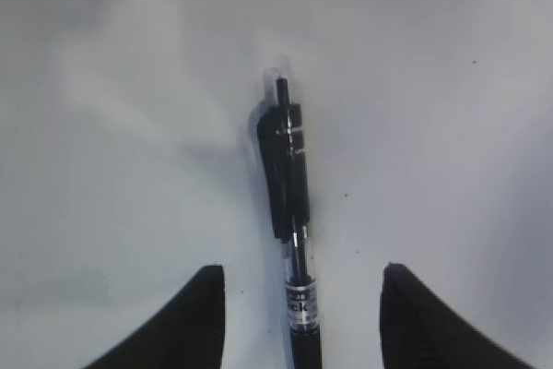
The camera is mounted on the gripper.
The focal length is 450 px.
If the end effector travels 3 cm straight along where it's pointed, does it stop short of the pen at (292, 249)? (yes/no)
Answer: yes
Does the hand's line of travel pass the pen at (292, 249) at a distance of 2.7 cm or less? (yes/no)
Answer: yes
